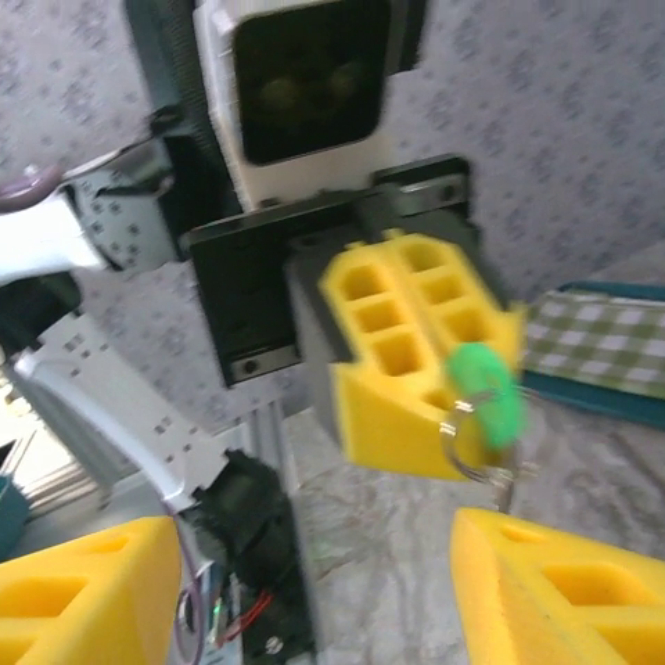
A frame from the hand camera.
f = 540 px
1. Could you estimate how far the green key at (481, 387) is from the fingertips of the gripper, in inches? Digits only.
2
